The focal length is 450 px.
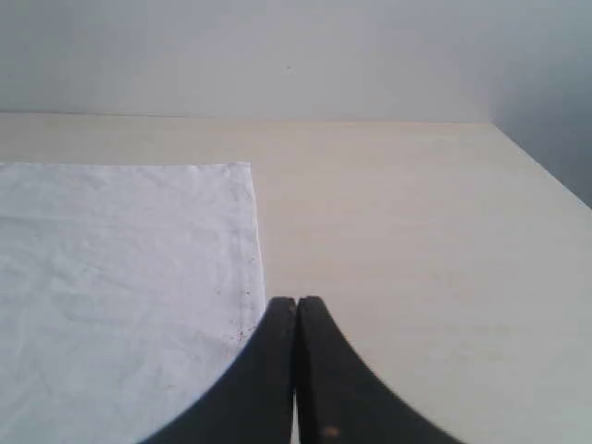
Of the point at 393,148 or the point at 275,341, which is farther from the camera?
the point at 393,148

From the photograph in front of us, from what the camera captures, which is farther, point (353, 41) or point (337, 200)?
point (353, 41)

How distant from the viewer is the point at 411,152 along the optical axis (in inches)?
23.03

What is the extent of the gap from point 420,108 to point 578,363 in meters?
0.404

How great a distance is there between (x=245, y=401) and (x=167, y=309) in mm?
291

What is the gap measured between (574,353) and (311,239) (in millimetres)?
223

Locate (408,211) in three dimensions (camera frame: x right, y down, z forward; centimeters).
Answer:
(11.8, 0.6, 47.5)

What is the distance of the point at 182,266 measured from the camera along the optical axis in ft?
1.254

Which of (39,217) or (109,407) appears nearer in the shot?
(109,407)

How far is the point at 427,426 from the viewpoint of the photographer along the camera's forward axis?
0.214ft

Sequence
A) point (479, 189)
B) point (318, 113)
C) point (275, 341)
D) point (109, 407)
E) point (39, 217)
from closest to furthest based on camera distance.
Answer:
point (275, 341), point (109, 407), point (39, 217), point (479, 189), point (318, 113)

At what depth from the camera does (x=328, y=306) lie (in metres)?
0.357

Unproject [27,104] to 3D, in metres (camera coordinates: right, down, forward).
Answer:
(-0.333, -0.126, 0.574)

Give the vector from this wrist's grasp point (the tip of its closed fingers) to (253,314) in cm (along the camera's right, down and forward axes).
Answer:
(-3.2, 4.9, 22.6)

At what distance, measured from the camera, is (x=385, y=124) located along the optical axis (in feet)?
2.132

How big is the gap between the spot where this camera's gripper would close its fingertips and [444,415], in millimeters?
218

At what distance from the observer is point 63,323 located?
0.326 meters

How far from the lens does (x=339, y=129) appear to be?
2.053 feet

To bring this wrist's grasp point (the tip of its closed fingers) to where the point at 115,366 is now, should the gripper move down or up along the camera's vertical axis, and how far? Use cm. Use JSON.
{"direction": "down", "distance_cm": 7.2}

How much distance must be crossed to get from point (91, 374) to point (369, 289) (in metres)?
0.213

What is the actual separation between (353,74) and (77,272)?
41.2 cm

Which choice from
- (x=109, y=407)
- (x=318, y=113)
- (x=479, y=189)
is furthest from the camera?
(x=318, y=113)

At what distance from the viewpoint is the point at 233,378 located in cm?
7.8

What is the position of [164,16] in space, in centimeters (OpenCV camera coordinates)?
(-15.0, -21.8, 52.8)

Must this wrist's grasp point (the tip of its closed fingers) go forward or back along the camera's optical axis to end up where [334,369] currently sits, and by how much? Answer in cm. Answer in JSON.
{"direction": "back", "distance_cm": 3.8}

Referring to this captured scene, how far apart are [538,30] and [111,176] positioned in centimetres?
55.7

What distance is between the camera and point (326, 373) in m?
0.080
